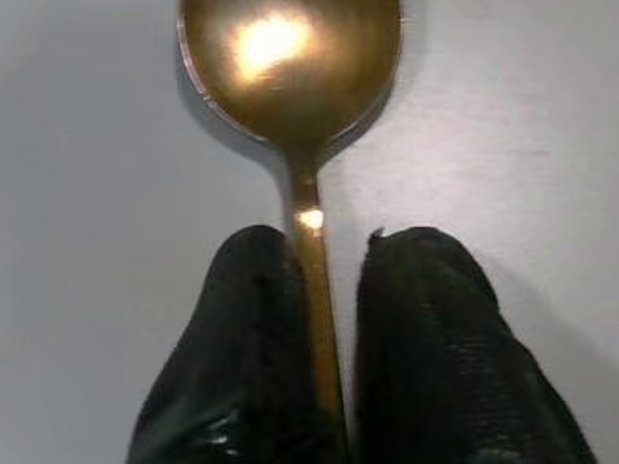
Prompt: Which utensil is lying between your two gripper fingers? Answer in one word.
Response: Spoon

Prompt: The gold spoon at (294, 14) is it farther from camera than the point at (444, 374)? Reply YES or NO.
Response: YES

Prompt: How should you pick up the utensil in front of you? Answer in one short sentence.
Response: Close your fingers gently around its thin handle and lift it straight up.

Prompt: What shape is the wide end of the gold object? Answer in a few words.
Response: Rounded, like a shallow bowl

